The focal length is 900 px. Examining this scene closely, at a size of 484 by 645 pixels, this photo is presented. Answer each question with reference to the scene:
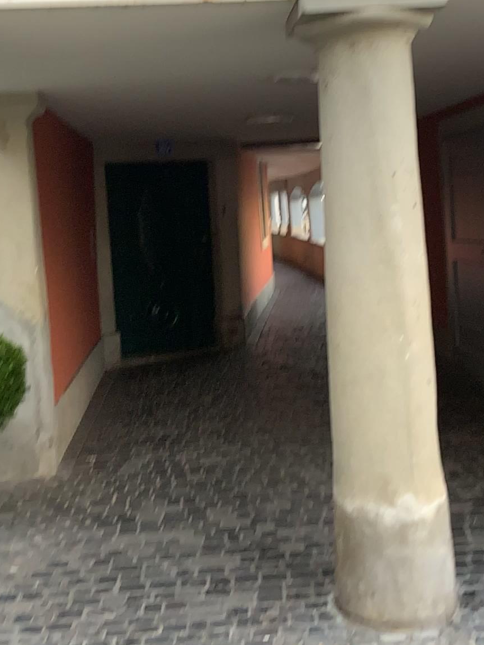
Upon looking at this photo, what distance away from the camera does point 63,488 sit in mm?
4866

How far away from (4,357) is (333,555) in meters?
1.98

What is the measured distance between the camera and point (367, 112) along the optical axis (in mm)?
3066

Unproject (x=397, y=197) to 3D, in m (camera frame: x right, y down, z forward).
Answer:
(0.54, -0.44, 3.12)

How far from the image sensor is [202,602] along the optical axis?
351 cm

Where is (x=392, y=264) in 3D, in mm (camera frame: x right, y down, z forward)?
(529, -203, 3144)

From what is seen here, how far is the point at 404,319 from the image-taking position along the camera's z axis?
3.18 meters

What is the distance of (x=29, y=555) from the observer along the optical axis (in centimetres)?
403

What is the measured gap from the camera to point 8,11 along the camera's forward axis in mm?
2999

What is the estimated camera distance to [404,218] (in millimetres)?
3160

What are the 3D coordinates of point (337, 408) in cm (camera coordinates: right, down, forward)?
(34, 31, 326)

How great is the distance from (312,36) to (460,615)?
7.00 ft

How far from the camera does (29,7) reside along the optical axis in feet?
9.60

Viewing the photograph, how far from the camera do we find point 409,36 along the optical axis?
3148 millimetres
